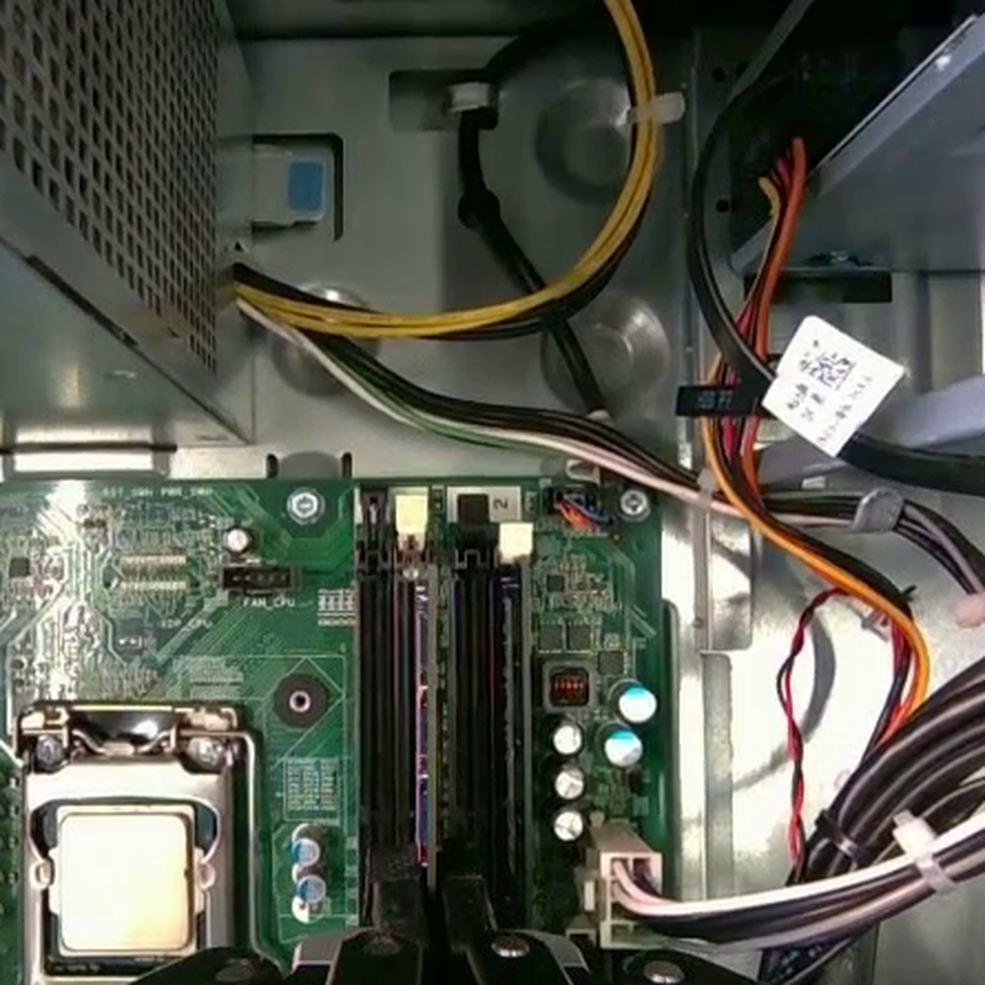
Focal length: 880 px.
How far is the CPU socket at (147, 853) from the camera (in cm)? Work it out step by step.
True size ≈ 4.7 cm
Opposite edges: (23, 856), (242, 851)
Size in pixels = √((242 - 23)² + (856 - 851)²) = 219 px
Depth = focal length × true size / size in pixels = 880 × 4.7 / 219 = 18.9 cm
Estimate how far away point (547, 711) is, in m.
0.185
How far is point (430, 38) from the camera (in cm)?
20.8
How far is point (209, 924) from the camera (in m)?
0.187
